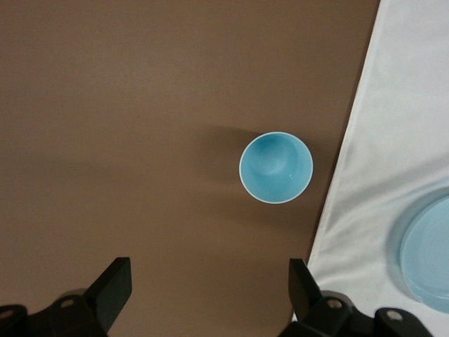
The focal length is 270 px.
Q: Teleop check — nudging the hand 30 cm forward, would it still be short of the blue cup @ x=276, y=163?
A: No.
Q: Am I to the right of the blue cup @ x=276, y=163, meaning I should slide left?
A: No.
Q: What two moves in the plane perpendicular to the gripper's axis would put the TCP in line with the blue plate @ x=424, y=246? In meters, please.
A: It's 0.288 m to the right and 0.061 m down in the gripper's frame.
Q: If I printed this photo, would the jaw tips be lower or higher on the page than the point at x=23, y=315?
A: The jaw tips are higher in the photo.
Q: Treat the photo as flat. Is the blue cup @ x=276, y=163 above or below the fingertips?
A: In the photo, the blue cup @ x=276, y=163 is above the fingertips.
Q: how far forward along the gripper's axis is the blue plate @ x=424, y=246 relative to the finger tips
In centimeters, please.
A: 21.0 cm from the fingertips.
